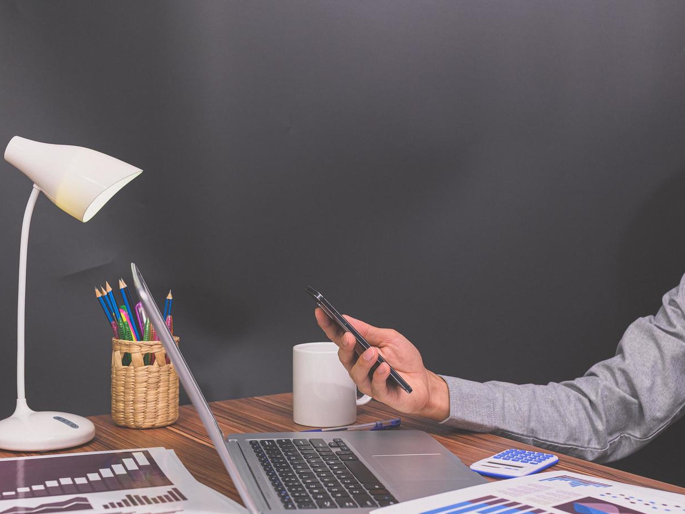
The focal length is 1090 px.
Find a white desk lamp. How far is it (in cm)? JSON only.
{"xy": [81, 203], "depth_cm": 113.1}
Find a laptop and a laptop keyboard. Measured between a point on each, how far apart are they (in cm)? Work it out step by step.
Laptop: pixel (319, 463), depth ≈ 103.5 cm
Laptop keyboard: pixel (319, 474), depth ≈ 100.0 cm
Gap across the image ≈ 0.5 cm
Depth gap = 103.5 - 100.0 = 3.5 cm
Distance = sqrt(gap across the image^2 + depth gap^2) = sqrt(0.5^2 + 3.5^2) = 3.5 cm
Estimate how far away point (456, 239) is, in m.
1.584
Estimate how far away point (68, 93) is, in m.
1.426
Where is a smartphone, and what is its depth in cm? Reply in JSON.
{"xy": [357, 337], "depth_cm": 112.2}
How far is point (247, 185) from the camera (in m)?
1.510
